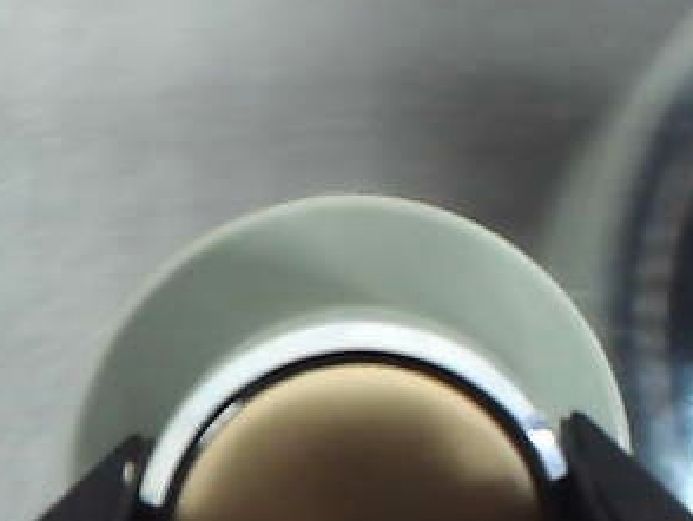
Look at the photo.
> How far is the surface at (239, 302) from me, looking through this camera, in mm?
approx. 117mm
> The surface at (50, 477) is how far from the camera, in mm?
approx. 407mm
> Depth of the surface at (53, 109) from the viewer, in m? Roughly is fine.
approx. 0.42m
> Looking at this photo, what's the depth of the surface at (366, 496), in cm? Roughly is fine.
approx. 9cm
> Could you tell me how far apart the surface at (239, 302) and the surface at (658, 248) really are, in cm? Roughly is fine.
approx. 20cm
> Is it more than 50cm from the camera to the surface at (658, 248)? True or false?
false
